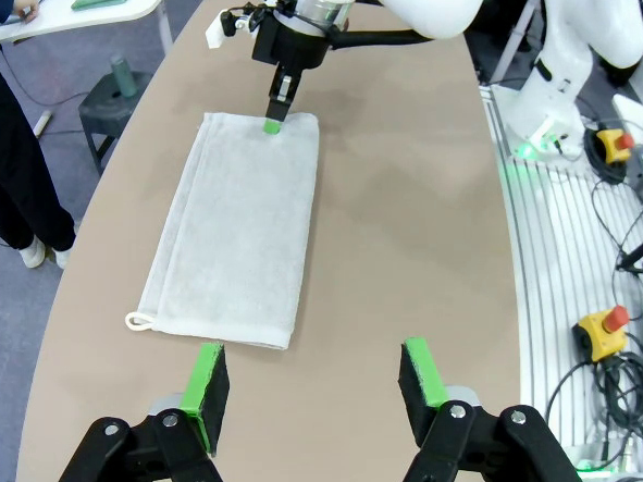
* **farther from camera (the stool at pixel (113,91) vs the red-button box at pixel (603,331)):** the stool
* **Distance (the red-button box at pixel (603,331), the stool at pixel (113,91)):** 160.8 cm
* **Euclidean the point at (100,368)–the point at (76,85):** 216.9 cm
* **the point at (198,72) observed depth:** 64.3 cm
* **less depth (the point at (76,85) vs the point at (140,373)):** the point at (140,373)
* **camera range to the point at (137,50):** 203.4 cm
